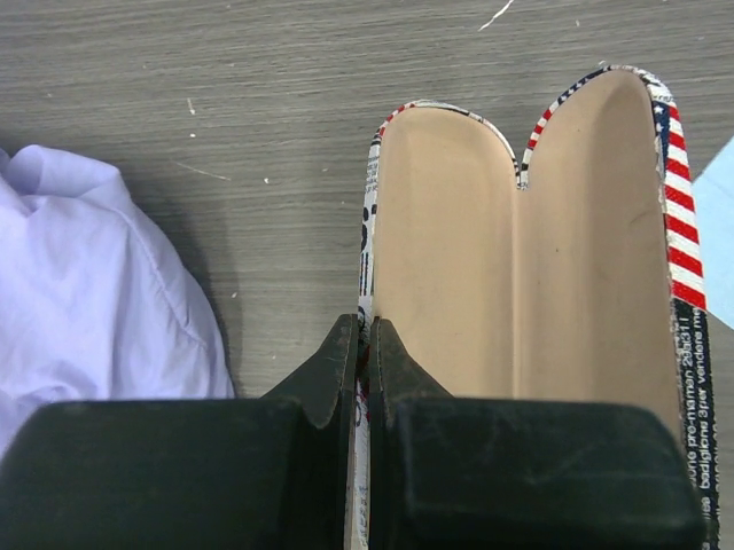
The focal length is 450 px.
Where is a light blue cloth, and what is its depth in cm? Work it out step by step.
Pixel: (715, 183)
Edge pixels: (713, 160), (713, 313)
Apparent size = 313 − 160 = 153 px
Actual size ≈ 8.0 cm
Distance from the camera = focal length × actual size / apparent size = 450 × 8.0 / 153 = 23.5 cm
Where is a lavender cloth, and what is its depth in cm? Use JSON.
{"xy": [106, 317], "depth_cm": 22.2}
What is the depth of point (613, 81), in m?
0.130
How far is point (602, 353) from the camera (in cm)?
13.6
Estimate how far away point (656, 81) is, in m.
0.118
